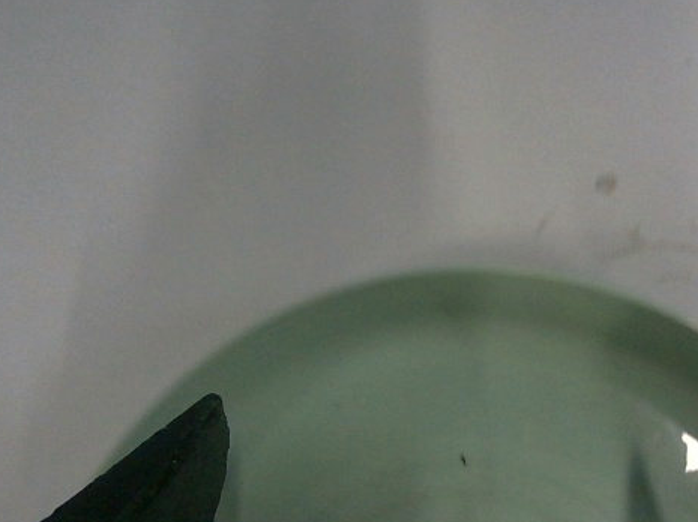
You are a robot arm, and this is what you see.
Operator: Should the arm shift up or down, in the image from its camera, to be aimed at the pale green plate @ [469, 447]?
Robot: down
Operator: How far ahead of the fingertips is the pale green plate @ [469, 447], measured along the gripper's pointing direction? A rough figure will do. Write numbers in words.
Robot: two centimetres
